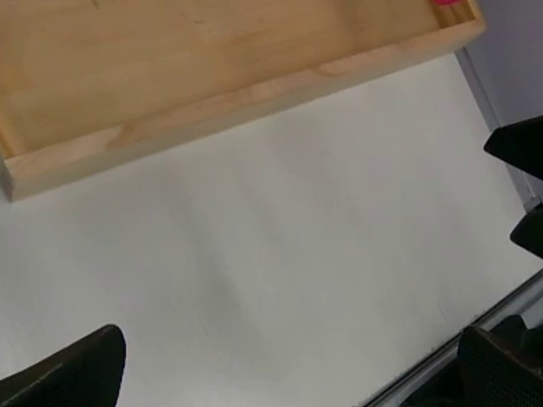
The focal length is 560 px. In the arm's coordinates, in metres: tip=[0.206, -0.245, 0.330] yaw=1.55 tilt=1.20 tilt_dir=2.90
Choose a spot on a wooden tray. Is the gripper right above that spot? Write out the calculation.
Wooden tray: pixel (97, 50)
Where the gripper would land: (84, 394)
Offset right in the image ≈ -0.020 m, ignoring height (the point only appears right of the landing spot because of the viewpoint)
Offset up in the image ≈ 0.280 m
Image right, in the arm's axes = (cos(yaw), sin(yaw)) = (cos(1.55), sin(1.55)) = (0.021, 1.000)
Image up, in the arm's axes = (-sin(yaw), cos(yaw)) = (-1.000, 0.021)
Move = offset right × image right + offset up × image up = -0.020 × (0.021, 1.000) + 0.280 × (-1.000, 0.021) = (-0.280, -0.014) m
Target = tip + move = (0.206, -0.245) + (-0.280, -0.014) = (-0.074, -0.259) m
Distance to move = √((-0.280)² + (-0.014)²) = 0.280 m
Lined up (within 0.02 m)? 0.280 ≥ 0.02, so no
